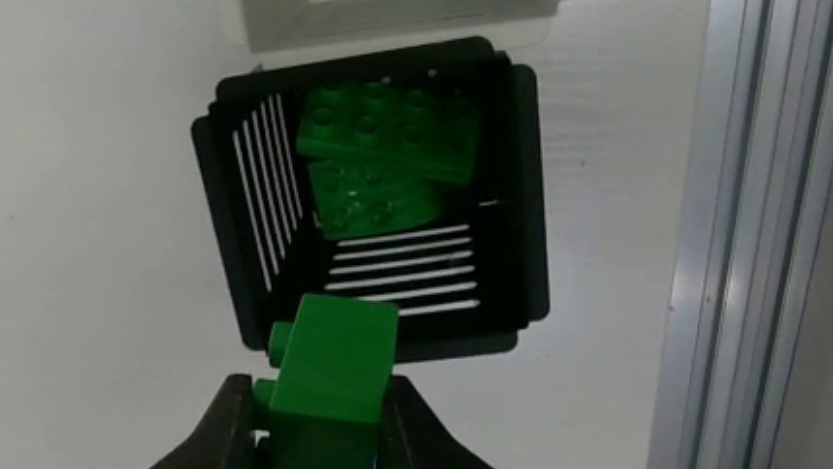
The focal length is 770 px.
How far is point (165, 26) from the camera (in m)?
0.29
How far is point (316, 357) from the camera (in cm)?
13.7
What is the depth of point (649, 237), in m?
0.30
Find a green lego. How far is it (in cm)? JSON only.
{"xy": [322, 411], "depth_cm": 12.8}
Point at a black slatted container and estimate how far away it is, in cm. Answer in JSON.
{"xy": [463, 278], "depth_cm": 24.3}
